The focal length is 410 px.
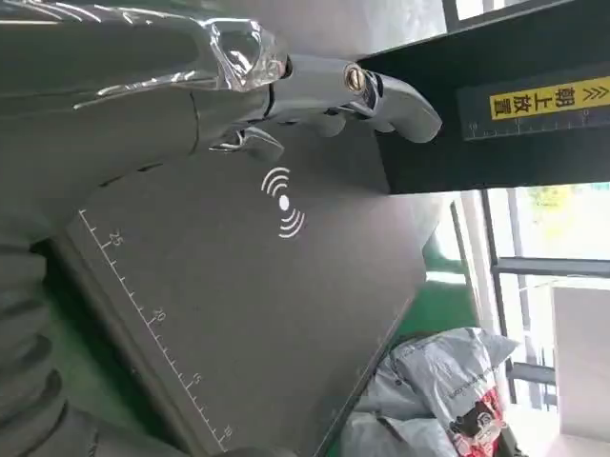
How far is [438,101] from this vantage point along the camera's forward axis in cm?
38.4

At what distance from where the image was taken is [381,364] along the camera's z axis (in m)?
0.44

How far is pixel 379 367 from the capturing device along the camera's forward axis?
43.9cm

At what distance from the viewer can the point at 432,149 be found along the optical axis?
41.1 centimetres
